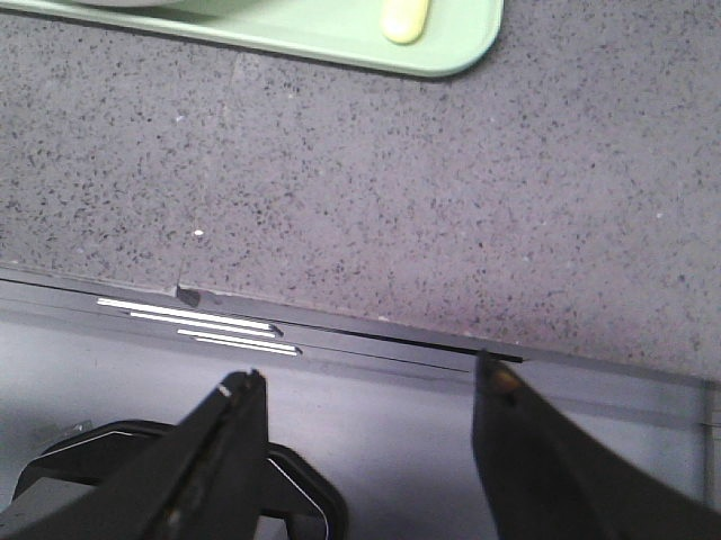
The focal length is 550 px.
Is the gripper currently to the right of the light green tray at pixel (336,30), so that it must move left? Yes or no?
yes
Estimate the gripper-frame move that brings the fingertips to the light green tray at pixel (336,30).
1.5 centimeters to the left; 7.9 centimeters up; 21.4 centimeters forward
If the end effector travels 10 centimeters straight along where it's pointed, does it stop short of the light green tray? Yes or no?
yes
